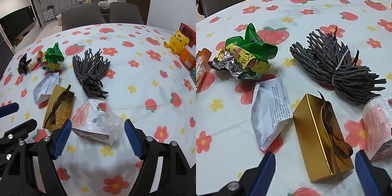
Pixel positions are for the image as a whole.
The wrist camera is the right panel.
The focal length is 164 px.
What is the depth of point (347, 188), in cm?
18.5
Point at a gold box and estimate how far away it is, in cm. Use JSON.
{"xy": [323, 139], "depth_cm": 16.6}
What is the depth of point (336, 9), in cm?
38.1
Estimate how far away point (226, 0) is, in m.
0.60
